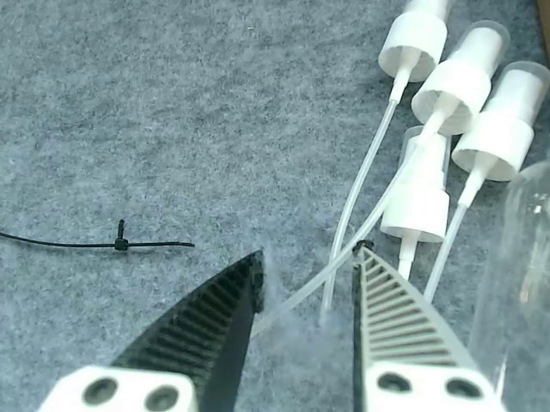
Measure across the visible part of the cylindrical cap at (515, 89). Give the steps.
Physical size ≈ 1.6 cm
Edge pixels: (499, 82), (542, 101)
Size in pixels = √((542 - 499)² + (101 - 82)²) = 47 px
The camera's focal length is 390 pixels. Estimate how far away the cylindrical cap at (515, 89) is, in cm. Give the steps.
Distance from the camera = focal length × physical size / size in pixels = 390 × 1.6 / 47 = 13.3 cm
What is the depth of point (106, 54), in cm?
19.7
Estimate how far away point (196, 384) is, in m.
0.08
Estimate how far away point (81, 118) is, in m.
0.19
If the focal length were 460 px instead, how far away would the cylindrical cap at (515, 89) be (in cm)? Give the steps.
Distance from the camera = focal length × physical size / size in pixels = 460 × 1.6 / 47 = 15.7 cm
